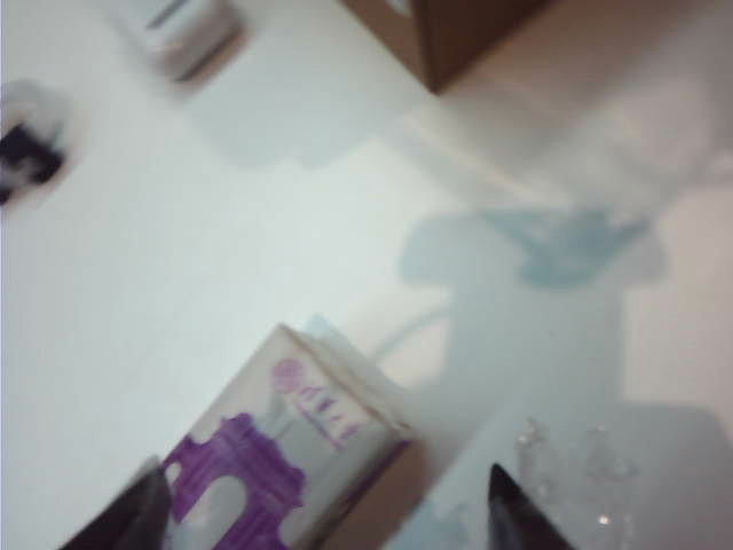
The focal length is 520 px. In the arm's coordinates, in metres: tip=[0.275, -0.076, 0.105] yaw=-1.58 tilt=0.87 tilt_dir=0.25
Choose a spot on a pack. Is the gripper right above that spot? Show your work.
Pack: pixel (288, 453)
Spot straight below the gripper: (417, 471)
Gap right in the image: about -0.029 m
Gap up in the image: about 0.005 m
Image right, in the arm's axes = (cos(yaw), sin(yaw)) = (cos(-1.58), sin(-1.58)) = (-0.009, -1.000)
Image up, in the arm's axes = (-sin(yaw), cos(yaw)) = (1.000, -0.009)
Move = gap right * image right + gap up * image up = -0.029 * (-0.009, -1.000) + 0.005 * (1.000, -0.009) = (0.005, 0.029) m
New position = tip + move = (0.275, -0.076) + (0.005, 0.029) = (0.280, -0.047) m
Distance to move = sqrt(0.005^2 + 0.029^2) = 0.029 m
Lined up (within 0.02 m)? 0.029 >= 0.02, so no
